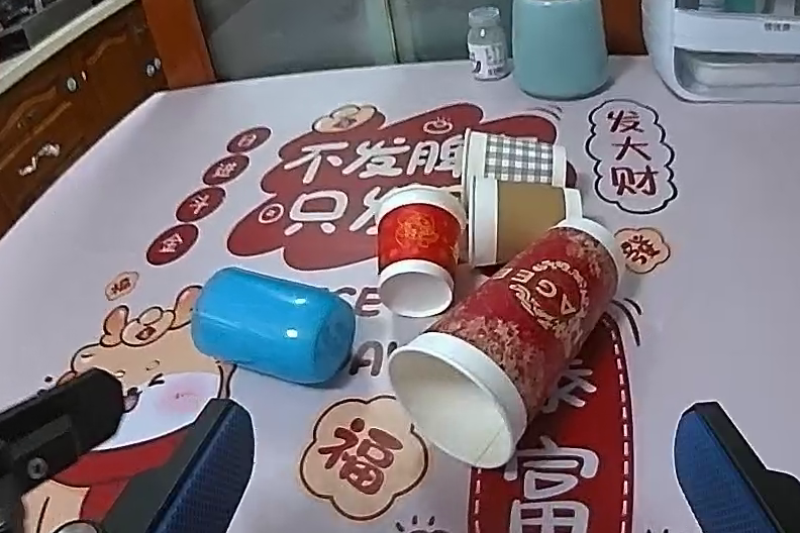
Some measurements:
Taking image rows numbered from the bottom, is the row of the tall red patterned paper cup near column 518, row 331 minus the row of the teal canister near column 559, row 38 negative or positive? negative
Measuring distance in pixels from the image's bottom edge, which of the small white bottle near column 488, row 45 or the checked cup near column 513, row 160 is farther? the small white bottle
If this shot were displayed unmirrored, unlike a selfie preview, is the small red cup near column 422, row 250 on the left or right of the teal canister near column 559, row 38? left
To drag the blue cup near column 276, row 326 away from the teal canister near column 559, row 38, should I pull it rightward in the picture? no
